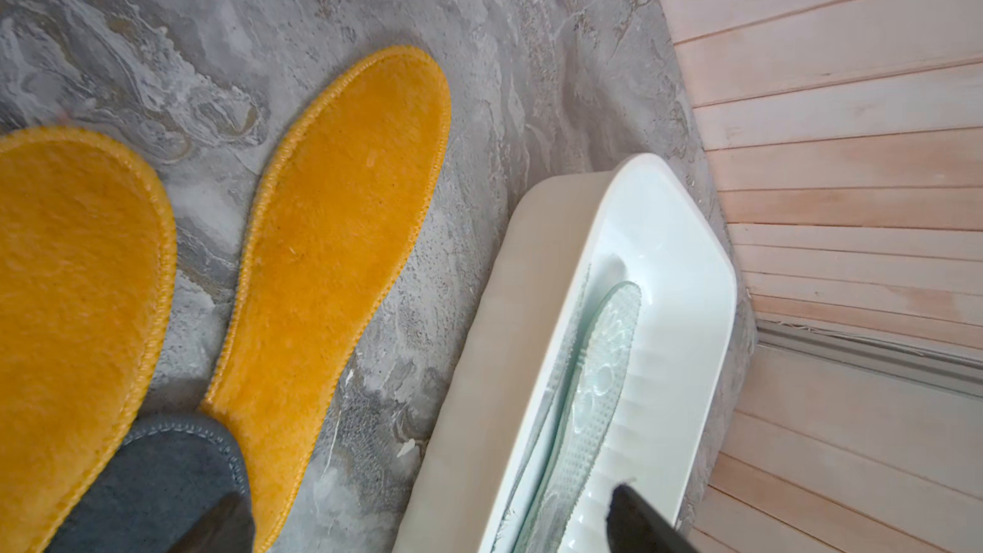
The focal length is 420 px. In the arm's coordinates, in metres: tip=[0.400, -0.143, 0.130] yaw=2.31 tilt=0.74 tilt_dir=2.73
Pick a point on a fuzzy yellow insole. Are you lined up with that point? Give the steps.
Fuzzy yellow insole: pixel (5, 286)
Going straight down, the gripper lands at: (267, 361)
Offset right in the picture ≈ -0.072 m
Offset up in the picture ≈ 0.040 m
Picture right, in the arm's axes = (cos(yaw), sin(yaw)) = (cos(2.31), sin(2.31)) = (-0.674, 0.739)
Picture up, in the arm's axes = (-sin(yaw), cos(yaw)) = (-0.739, -0.674)
Move = offset right * picture right + offset up * picture up = -0.072 * (-0.674, 0.739) + 0.040 * (-0.739, -0.674) = (0.019, -0.080) m
Target = tip + move = (0.400, -0.143) + (0.019, -0.080) = (0.419, -0.223) m
Distance to move = sqrt(0.019^2 + (-0.080)^2) = 0.082 m
Lined up (within 0.02 m)? 0.082 >= 0.02, so no
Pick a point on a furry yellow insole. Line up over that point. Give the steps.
Furry yellow insole: pixel (350, 175)
Going straight down, the gripper lands at: (267, 361)
Offset right in the picture ≈ 0.042 m
Offset up in the picture ≈ 0.070 m
Picture right, in the arm's axes = (cos(yaw), sin(yaw)) = (cos(2.31), sin(2.31)) = (-0.674, 0.739)
Picture up, in the arm's axes = (-sin(yaw), cos(yaw)) = (-0.739, -0.674)
Move = offset right * picture right + offset up * picture up = 0.042 * (-0.674, 0.739) + 0.070 * (-0.739, -0.674) = (-0.080, -0.016) m
Target = tip + move = (0.400, -0.143) + (-0.080, -0.016) = (0.320, -0.159) m
Distance to move = sqrt((-0.080)^2 + (-0.016)^2) = 0.082 m
Lined up to begin with (within 0.02 m)? 0.082 >= 0.02, so no
